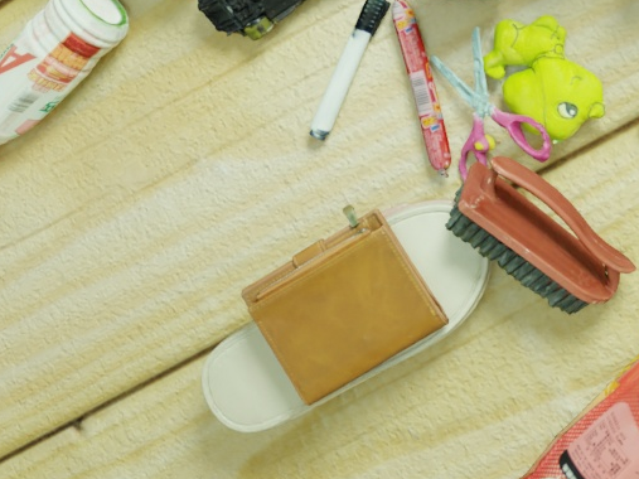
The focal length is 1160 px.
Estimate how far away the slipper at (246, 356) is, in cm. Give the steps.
Edge pixels: (225, 427), (461, 241)
True size across the line of sight ~ 24.5 cm
Apparent size = sqrt((461 - 225)**2 + (427 - 241)**2) = 300 px
Distance from the camera = focal length * true size / apparent size = 1160 * 24.5 / 300 = 94.7 cm
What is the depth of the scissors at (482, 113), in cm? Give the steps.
Edge pixels: (431, 55), (464, 180)
True size across the line of sight ~ 10.1 cm
Apparent size = sqrt((464 - 431)**2 + (180 - 55)**2) = 129 px
Distance from the camera = focal length * true size / apparent size = 1160 * 10.1 / 129 = 90.8 cm
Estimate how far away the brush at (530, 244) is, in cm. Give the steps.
Edge pixels: (465, 177), (616, 291)
True size across the line of sight ~ 14.4 cm
Apparent size = sqrt((616 - 465)**2 + (291 - 177)**2) = 189 px
Distance from the camera = focal length * true size / apparent size = 1160 * 14.4 / 189 = 88.4 cm
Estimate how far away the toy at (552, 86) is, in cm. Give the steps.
Edge pixels: (500, 21), (576, 132)
True size across the line of sight ~ 10.5 cm
Apparent size = sqrt((576 - 500)**2 + (132 - 21)**2) = 135 px
Distance from the camera = focal length * true size / apparent size = 1160 * 10.5 / 135 = 90.2 cm
